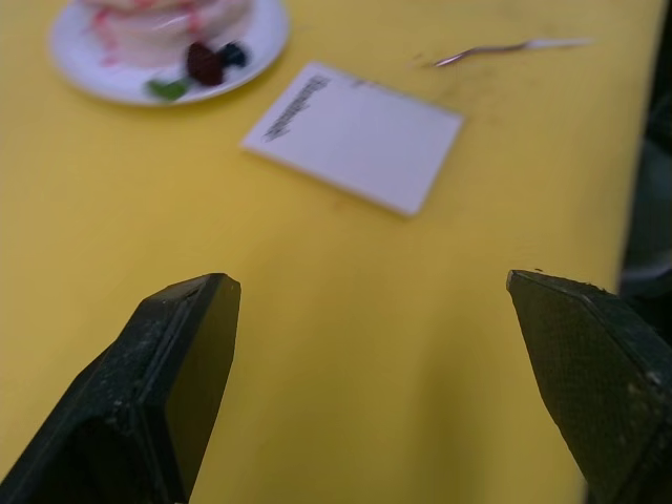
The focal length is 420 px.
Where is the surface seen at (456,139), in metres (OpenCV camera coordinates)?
(0.061, -0.058, 0.211)

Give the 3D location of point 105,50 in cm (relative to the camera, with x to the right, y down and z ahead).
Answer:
(-11.6, -10.1, 20.5)

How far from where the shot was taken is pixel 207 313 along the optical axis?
0.074 meters

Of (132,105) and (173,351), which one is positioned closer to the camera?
(173,351)

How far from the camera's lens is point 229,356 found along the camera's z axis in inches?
3.57

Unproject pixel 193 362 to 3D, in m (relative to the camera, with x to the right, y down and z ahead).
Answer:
(-0.023, 0.018, 0.066)

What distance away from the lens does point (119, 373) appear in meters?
0.060

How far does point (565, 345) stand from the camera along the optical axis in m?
0.077

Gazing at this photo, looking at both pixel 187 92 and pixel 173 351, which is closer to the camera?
pixel 173 351

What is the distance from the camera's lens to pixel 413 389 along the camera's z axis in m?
0.141

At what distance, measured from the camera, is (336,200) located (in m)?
0.192

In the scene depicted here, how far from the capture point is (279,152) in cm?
19.9

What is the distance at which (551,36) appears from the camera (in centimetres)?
25.5

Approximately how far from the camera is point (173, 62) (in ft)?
0.660

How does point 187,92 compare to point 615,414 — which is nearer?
point 615,414

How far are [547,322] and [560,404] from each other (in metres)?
0.016

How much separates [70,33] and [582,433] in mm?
279

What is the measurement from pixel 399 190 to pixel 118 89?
14.7 centimetres

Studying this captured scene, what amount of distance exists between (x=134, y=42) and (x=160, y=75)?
0.017 metres

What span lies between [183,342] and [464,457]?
101mm

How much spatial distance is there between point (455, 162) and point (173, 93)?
0.470 ft
